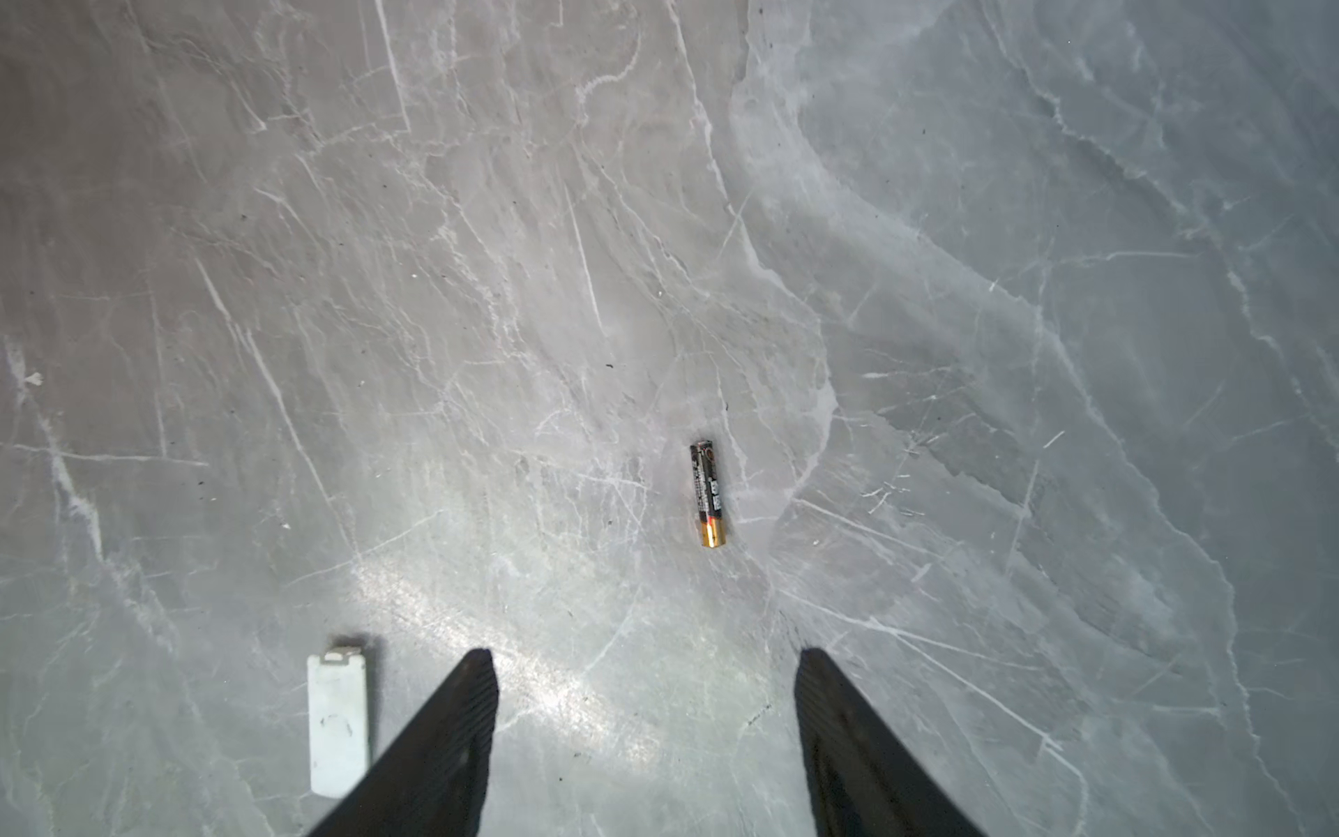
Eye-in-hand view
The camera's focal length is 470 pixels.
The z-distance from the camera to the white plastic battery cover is 20.5 centimetres.
